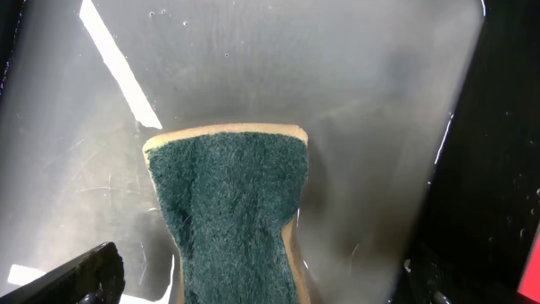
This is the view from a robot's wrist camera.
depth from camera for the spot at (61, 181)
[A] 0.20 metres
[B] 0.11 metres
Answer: B
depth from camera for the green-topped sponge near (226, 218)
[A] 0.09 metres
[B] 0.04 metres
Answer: A
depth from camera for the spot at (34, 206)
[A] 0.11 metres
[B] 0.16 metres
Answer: A
